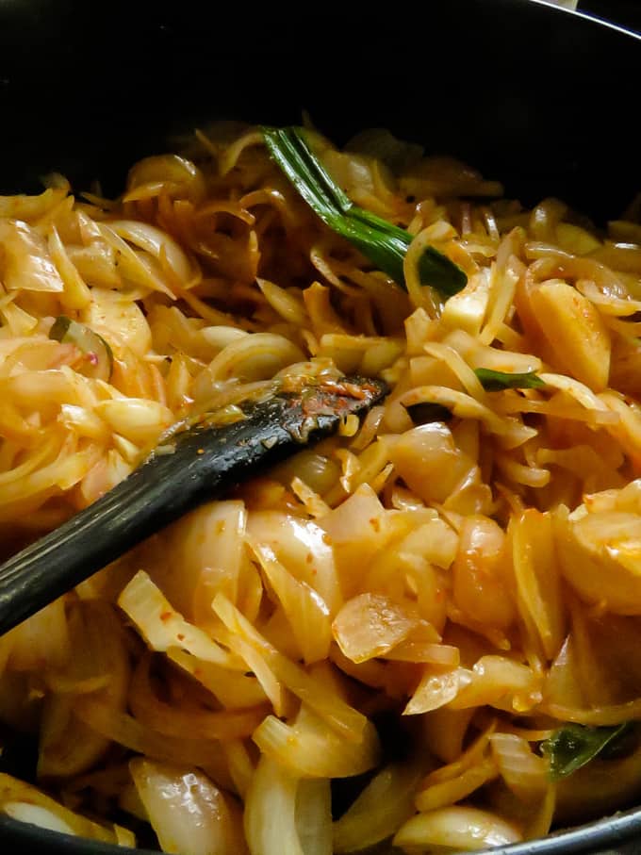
Going straight from the sliced onion at (292, 675) to the white onion piece at (317, 747) covers 1.9 centimeters.
Of the white onion piece at (317, 747) and the chopped green herb at (356, 218), the one nearer the lens is the white onion piece.
At its longest, the sliced onion at (292, 675) measures roughly 4.9 centimeters.
From the viewpoint of this photo, the sliced onion at (292, 675) is 31.4 centimeters away.
